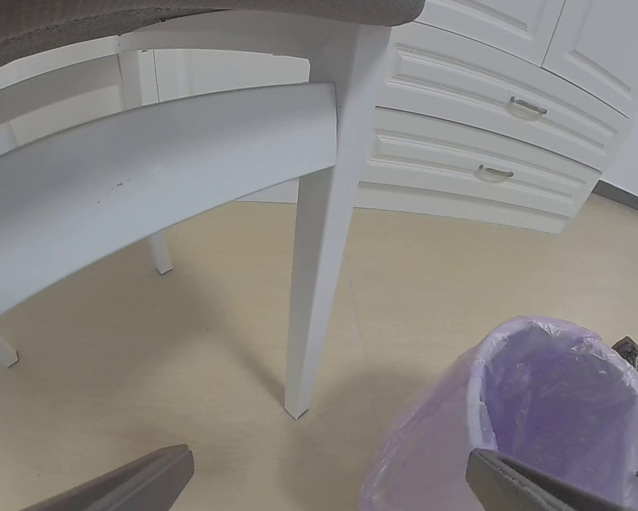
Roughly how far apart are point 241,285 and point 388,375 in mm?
301

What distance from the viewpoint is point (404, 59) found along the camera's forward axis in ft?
1.79

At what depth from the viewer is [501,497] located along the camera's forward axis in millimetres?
56

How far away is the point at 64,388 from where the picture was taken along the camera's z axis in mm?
348

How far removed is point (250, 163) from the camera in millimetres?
113

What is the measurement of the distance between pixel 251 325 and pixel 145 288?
0.22 m

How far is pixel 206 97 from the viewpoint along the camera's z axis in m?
0.09

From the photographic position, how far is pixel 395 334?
1.651 feet

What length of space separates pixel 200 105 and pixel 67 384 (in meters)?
0.49

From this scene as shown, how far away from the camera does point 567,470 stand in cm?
21.7

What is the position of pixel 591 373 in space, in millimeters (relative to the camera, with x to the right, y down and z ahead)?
(276, 108, 225)

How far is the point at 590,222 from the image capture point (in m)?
1.06

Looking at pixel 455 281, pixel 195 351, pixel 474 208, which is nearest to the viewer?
pixel 195 351

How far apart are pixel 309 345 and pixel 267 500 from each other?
22.1 centimetres

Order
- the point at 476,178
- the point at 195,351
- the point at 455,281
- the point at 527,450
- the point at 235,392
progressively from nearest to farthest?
the point at 527,450, the point at 235,392, the point at 195,351, the point at 455,281, the point at 476,178

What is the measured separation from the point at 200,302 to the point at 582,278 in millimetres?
1003

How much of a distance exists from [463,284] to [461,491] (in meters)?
0.55

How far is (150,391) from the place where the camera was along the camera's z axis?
373mm

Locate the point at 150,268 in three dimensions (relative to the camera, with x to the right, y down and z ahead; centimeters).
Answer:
(-32.7, 1.8, 55.3)

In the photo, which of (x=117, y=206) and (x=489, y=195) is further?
(x=489, y=195)

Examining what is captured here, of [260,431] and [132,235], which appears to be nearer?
[132,235]

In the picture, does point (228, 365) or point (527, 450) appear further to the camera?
point (228, 365)

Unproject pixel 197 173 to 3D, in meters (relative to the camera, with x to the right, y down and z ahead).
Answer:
(-0.040, -0.028, 0.098)
